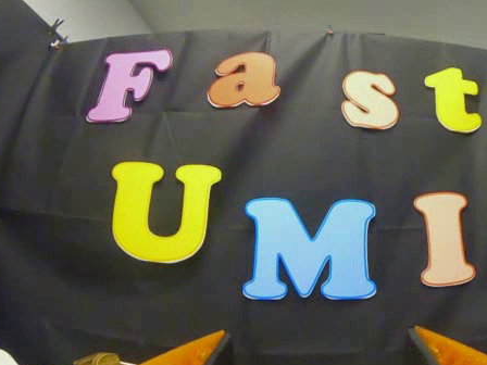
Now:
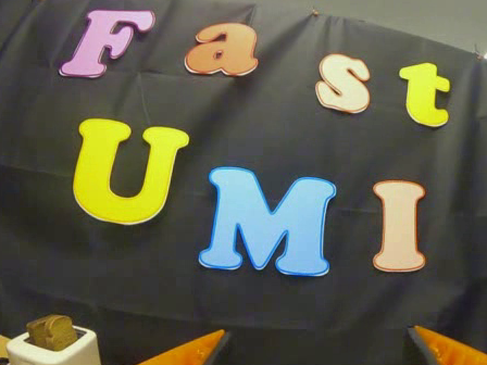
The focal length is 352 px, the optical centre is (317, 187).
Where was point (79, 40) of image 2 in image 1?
[102, 86]
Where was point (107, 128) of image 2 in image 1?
[139, 170]
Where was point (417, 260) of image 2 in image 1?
[467, 272]
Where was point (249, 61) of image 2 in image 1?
[271, 89]
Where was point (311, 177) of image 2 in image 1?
[348, 199]
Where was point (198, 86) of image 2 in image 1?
[224, 120]
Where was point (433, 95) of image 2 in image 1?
[462, 99]
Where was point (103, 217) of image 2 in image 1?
[145, 258]
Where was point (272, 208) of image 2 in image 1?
[312, 234]
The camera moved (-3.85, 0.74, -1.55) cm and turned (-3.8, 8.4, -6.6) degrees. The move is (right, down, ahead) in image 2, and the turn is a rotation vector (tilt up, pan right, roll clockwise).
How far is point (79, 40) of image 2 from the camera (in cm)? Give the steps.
Same point in image 1: (102, 86)
Lens distortion: too large to triangulate
Estimated depth ≈ 87.1 cm
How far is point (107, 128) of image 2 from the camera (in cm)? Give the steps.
Same point in image 1: (139, 170)
Lens distortion: too large to triangulate
Estimated depth ≈ 85.2 cm
